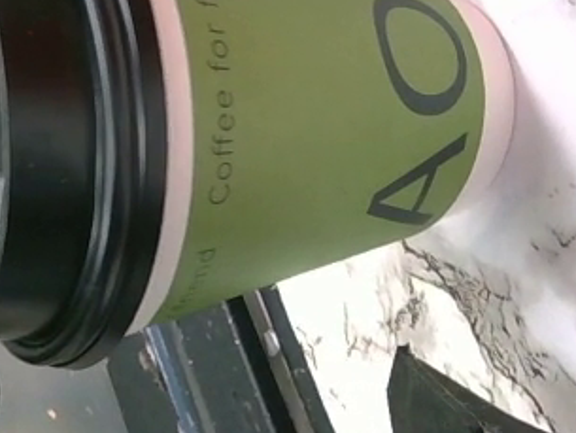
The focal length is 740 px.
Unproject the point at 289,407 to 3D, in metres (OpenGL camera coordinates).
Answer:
(0.001, -0.073, -0.280)

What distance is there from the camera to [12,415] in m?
0.544

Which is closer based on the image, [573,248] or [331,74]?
[331,74]

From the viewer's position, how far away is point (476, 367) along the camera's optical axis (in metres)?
0.199

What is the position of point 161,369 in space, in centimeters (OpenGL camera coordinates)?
(-5.8, -7.0, -33.4)

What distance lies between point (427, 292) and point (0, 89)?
5.40 inches

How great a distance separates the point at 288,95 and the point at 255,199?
19 mm

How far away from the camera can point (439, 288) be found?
0.206 m

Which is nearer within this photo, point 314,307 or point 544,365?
point 544,365

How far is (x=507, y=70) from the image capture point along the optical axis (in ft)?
0.595

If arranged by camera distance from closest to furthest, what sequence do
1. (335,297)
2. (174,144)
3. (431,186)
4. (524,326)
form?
(174,144)
(431,186)
(524,326)
(335,297)

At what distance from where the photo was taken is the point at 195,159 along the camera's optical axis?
119mm

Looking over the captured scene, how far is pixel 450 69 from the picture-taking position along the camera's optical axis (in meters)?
0.163

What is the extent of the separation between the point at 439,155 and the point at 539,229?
36mm

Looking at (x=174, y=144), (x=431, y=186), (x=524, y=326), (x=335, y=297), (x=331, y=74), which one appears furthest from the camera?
(x=335, y=297)

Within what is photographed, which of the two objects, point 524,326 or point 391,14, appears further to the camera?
point 524,326

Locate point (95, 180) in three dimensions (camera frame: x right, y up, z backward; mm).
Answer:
(-29, 5, -112)

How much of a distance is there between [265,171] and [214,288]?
0.024 meters

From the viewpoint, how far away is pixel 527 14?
0.586 feet

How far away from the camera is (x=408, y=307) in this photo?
21.6cm

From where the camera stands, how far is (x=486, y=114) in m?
0.174

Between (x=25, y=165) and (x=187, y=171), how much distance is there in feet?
0.084

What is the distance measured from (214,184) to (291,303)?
0.139 meters
